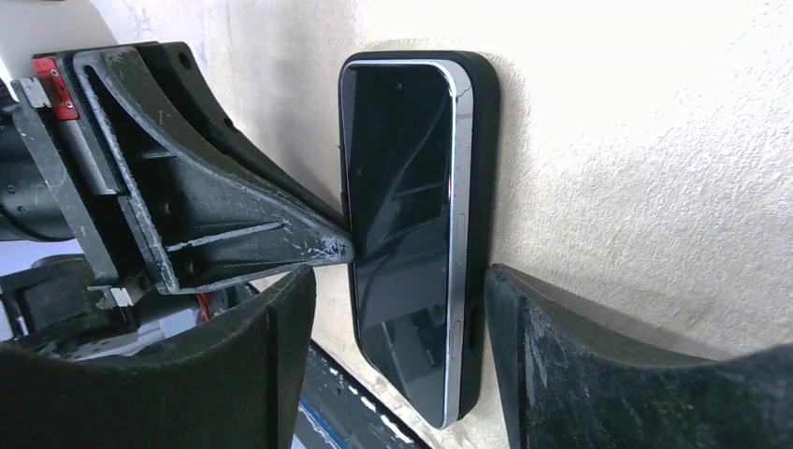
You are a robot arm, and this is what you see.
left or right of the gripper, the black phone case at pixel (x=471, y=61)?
right

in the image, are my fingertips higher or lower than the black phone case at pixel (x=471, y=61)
lower

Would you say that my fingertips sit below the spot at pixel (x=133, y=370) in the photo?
no

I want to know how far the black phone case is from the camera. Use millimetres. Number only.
123

